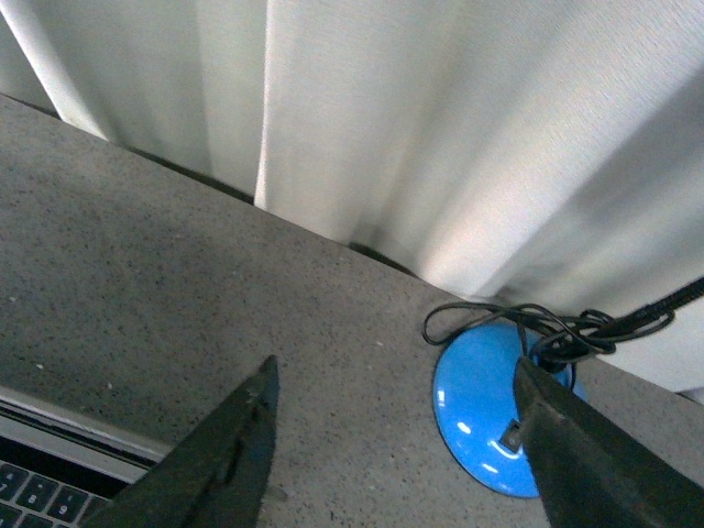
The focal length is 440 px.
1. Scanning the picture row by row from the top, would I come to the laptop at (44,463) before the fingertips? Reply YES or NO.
NO.
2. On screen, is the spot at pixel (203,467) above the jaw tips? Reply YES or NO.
NO.
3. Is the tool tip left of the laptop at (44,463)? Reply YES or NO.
NO
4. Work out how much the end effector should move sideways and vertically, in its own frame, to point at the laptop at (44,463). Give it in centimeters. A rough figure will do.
It's 20 cm left and 17 cm down in the gripper's frame.
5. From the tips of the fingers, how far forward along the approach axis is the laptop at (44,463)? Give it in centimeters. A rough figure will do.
The laptop at (44,463): 9 cm.
